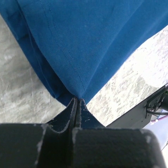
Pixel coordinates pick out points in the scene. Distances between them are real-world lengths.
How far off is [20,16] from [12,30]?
15mm

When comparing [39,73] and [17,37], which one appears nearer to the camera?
[17,37]

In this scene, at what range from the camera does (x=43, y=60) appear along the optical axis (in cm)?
16.2

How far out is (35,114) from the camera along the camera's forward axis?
193mm

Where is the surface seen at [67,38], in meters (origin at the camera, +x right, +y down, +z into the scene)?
(-0.020, -0.055, 0.166)

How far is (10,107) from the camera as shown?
6.59 inches

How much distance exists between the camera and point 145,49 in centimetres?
31.4

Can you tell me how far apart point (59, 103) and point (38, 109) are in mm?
33

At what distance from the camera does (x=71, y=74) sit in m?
0.17

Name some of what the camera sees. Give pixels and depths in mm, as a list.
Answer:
- cloth (88, 42): 181 mm

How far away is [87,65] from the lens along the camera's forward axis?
0.606 feet

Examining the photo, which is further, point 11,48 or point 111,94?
point 111,94

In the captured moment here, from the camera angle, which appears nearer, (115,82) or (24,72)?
(24,72)

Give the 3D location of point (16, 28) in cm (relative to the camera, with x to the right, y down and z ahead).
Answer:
(-6.6, -5.5, 13.4)

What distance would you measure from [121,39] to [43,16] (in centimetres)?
13.2

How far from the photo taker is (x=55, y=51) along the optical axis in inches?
6.29

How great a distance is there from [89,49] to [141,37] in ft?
0.44

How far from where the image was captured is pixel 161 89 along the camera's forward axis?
0.46 meters
